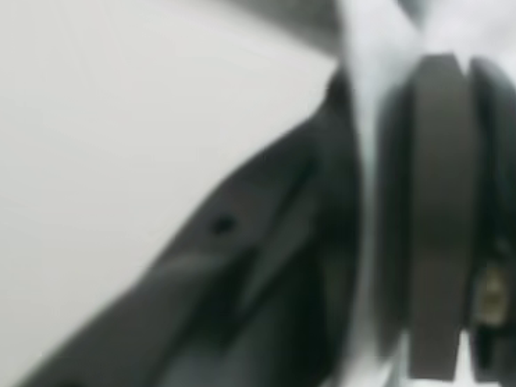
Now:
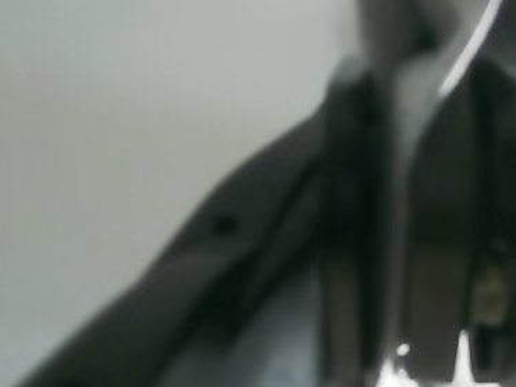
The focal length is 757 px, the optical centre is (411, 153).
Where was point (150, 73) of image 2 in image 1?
out of view
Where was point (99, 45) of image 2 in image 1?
out of view
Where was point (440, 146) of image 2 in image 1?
moved
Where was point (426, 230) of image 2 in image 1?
moved
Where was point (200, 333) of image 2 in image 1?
on the gripper
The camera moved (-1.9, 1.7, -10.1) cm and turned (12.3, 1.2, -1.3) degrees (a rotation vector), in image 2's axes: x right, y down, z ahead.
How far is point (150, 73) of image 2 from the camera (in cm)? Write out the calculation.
Match in image 1: out of view, so can't triangulate
Depth ≈ 31.8 cm
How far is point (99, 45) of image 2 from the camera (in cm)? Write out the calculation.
Match in image 1: out of view, so can't triangulate
Depth ≈ 31.9 cm
